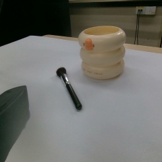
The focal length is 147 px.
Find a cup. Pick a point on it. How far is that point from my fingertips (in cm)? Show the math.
Where the fingertips would meet: at (97, 89), depth ≈ 11.2 cm
Cup: at (102, 51), depth ≈ 29.0 cm
Ahead = object depth − fingertip depth = 29.0 − 11.2 = 17.8 cm
Right of the fingertips ≈ 2.3 cm
Down from the fingertips ≈ -6.4 cm
Distance = √(ahead² + right² + down²) = √(17.8² + 2.3² + (-6.4)²) = 19.1 cm
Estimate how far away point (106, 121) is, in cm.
22.8
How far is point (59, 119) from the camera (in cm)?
24.1
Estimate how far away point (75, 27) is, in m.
1.860
